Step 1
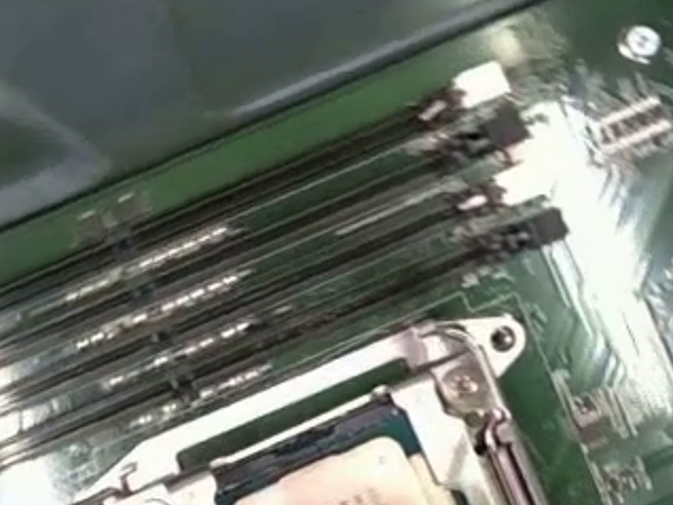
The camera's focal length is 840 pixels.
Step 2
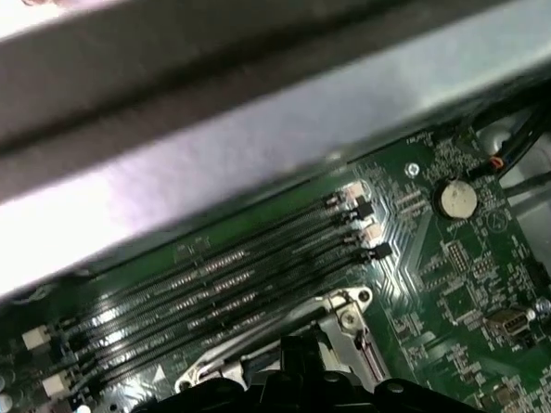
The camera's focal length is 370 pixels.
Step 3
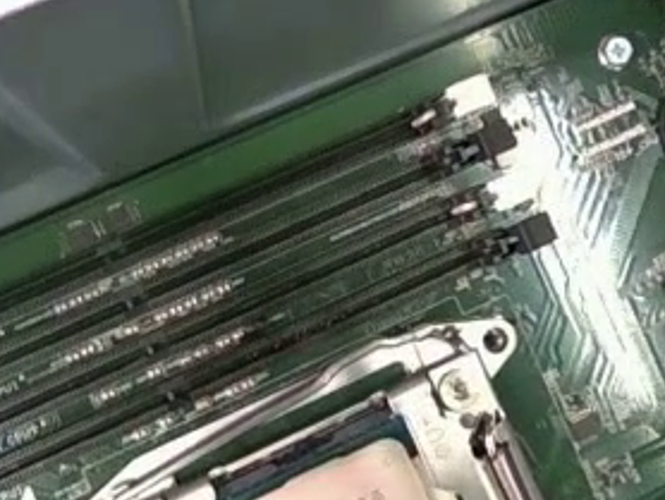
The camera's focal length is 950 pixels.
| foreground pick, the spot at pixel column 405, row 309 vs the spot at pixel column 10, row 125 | the spot at pixel column 10, row 125 |
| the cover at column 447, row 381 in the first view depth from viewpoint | 17.3 centimeters |
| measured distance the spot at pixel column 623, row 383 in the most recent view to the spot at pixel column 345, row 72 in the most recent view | 9.1 centimeters |
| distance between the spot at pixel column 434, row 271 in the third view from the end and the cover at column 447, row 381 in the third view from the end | 2.3 centimeters |
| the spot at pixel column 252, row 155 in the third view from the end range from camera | 17.6 centimeters |
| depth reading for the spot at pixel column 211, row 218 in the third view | 19.7 centimeters |
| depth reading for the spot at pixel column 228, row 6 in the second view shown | 3.0 centimeters |
